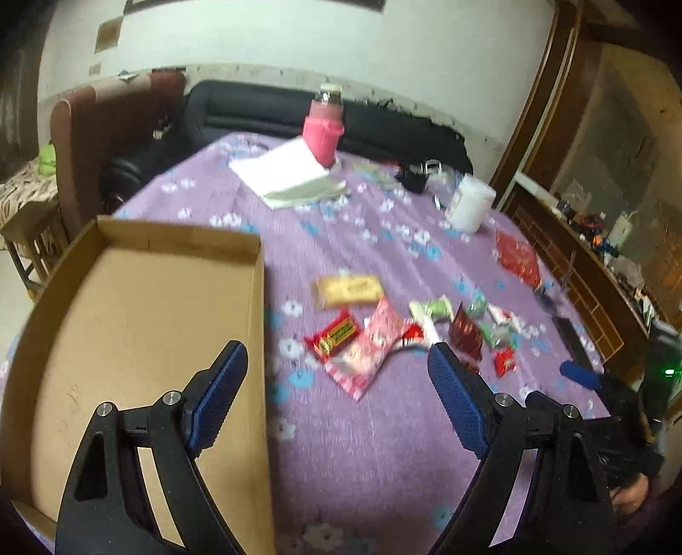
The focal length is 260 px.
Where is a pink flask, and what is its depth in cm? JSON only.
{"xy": [324, 128], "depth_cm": 46.6}
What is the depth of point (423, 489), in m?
0.15
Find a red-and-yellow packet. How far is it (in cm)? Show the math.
Pixel: (334, 335)
Endpoints: (326, 326), (342, 348)
Size in the image = sqrt((342 - 326)^2 + (348 - 326)^2) = 27 px
Real size ≈ 2.4 cm
Depth = focal length * real size / size in the image = 260 * 2.4 / 27 = 23.1 cm
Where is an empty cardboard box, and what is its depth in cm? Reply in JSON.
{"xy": [140, 324], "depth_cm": 17.9}
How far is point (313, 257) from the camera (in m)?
0.31
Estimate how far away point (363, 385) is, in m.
0.20
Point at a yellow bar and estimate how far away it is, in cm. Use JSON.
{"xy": [347, 290], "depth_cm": 27.8}
